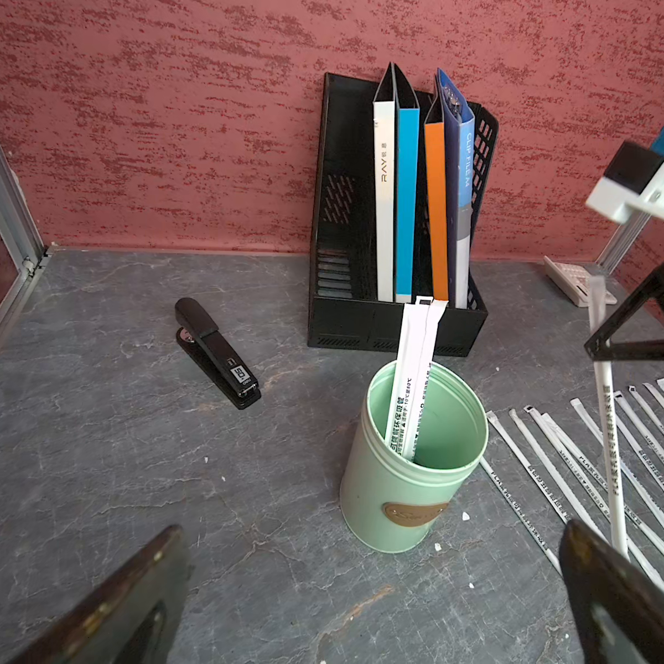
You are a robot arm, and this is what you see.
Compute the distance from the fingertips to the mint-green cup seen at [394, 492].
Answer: 22.2 centimeters
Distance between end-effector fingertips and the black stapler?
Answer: 41.1 centimeters
